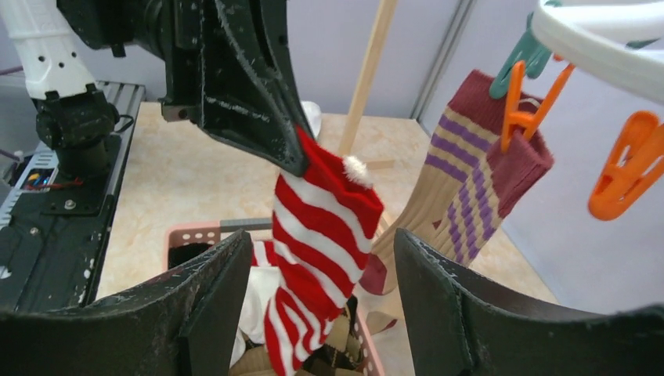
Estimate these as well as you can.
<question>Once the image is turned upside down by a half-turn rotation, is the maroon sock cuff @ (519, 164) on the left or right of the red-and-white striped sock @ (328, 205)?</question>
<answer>left</answer>
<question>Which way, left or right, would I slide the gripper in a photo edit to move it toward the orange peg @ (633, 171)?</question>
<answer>right</answer>
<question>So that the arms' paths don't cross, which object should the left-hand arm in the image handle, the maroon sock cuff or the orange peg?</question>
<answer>the maroon sock cuff</answer>
